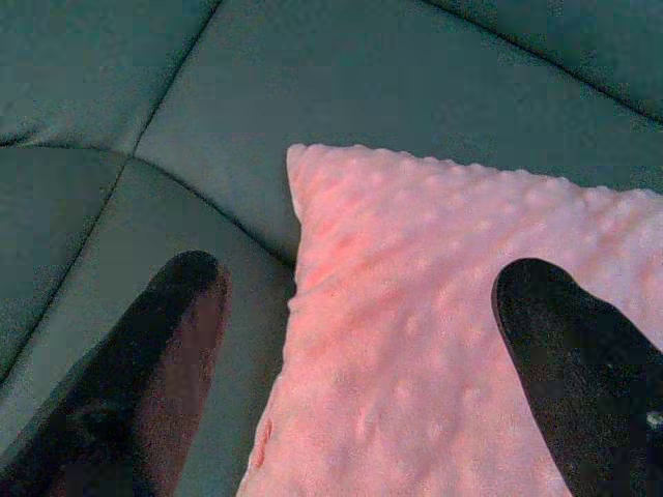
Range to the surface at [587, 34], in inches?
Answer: about 13.4 inches
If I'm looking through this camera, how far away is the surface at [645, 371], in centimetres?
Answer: about 6.3 centimetres
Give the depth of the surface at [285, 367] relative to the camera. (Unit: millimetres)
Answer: about 177 millimetres
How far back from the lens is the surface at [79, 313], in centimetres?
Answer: about 17.9 centimetres
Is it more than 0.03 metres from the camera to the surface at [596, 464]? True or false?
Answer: true
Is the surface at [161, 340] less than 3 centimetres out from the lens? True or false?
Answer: false
